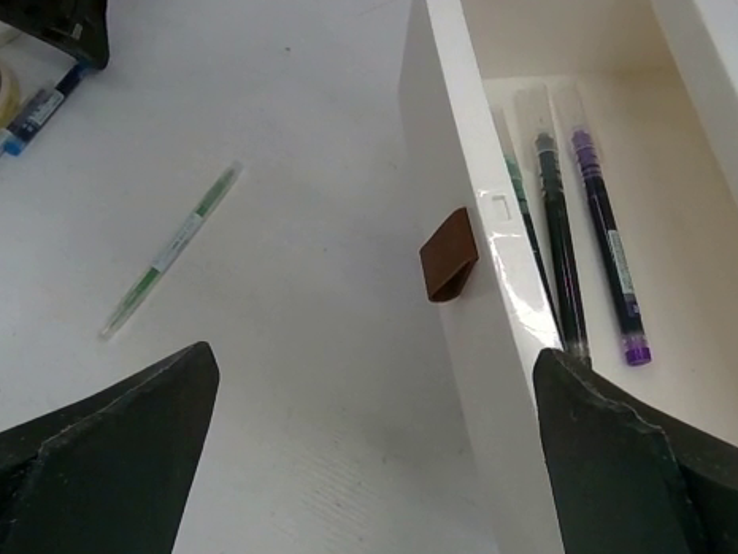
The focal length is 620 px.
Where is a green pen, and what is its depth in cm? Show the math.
Location: (165, 259)
Endpoints: (101, 338), (240, 164)
Size in the image = √((240 - 101)² + (338 - 164)²) = 223 px
Real size ≈ 15.6 cm
Depth = focal length × real size / size in the image = 620 × 15.6 / 223 = 43.4 cm
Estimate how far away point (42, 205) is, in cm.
42.3
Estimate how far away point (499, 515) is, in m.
0.22
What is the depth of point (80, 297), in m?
0.40
